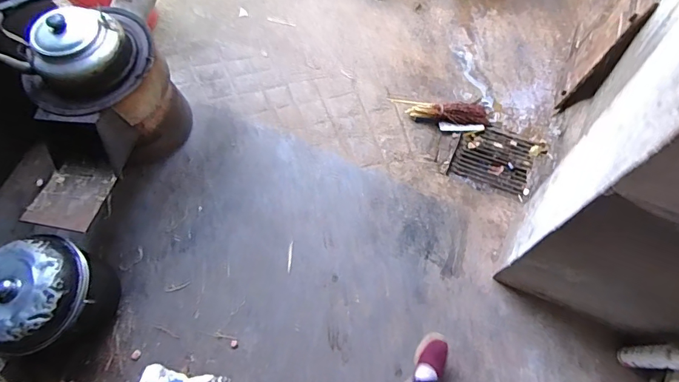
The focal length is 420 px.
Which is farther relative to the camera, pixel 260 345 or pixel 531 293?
pixel 260 345

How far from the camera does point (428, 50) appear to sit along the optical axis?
1.923 m

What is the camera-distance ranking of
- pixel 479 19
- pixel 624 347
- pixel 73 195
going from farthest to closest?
pixel 479 19, pixel 73 195, pixel 624 347

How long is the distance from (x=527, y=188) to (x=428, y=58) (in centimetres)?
75.2

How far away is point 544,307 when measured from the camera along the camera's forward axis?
1263 mm

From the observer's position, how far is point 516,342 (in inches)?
49.47

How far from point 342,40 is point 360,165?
73.0 cm

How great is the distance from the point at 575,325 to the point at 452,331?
0.382 metres

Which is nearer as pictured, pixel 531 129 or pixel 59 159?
pixel 59 159

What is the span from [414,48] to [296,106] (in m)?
0.637

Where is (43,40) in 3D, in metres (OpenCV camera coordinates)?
(-0.825, -0.421, 1.279)

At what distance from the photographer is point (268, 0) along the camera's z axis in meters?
2.126

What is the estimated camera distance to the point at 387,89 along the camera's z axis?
182.7cm

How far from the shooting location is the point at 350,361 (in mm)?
1315

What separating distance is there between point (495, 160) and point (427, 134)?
1.001ft

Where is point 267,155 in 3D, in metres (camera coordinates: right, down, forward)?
(-0.263, -0.132, 1.604)

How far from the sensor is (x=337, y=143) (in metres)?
1.620

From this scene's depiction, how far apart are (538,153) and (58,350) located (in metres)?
1.898

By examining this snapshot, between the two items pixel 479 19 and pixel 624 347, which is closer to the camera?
pixel 624 347

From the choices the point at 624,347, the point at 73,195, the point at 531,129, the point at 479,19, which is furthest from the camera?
the point at 479,19

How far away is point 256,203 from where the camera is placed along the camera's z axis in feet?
5.049

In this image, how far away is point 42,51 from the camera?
127.7cm

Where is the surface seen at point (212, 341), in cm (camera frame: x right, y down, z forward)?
(-40.6, 49.3, 139.7)
